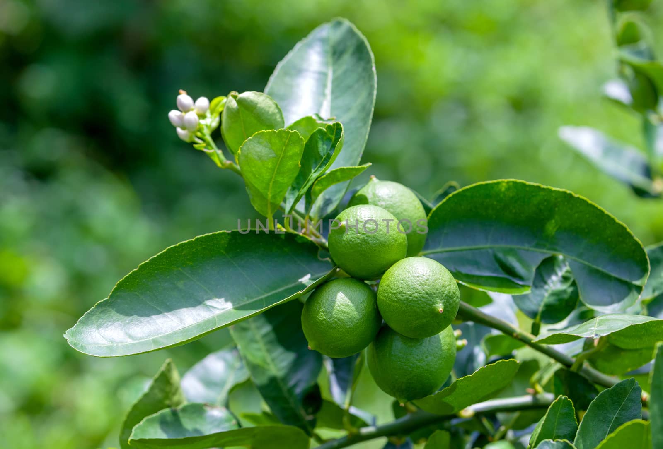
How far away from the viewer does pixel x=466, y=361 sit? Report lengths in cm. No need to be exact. ~52 cm
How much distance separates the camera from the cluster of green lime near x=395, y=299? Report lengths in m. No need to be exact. ~0.41 m
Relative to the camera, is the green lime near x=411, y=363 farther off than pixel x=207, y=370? no
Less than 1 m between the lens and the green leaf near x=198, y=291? yes
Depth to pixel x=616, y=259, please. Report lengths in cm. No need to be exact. ~45 cm
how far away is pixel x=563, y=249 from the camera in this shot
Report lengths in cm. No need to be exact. ~45 cm
